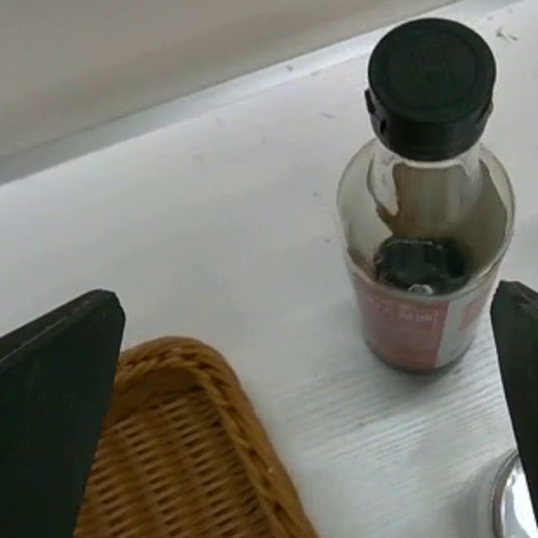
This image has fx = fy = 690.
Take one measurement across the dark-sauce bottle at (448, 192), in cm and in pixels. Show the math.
Physical size ~ 6.0 cm
Opposite edges: (337, 207), (509, 184)
Size in the image = sqrt((509 - 337)**2 + (207 - 184)**2) = 174 px
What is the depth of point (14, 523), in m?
0.10
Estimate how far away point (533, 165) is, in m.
0.42
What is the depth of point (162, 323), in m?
0.41
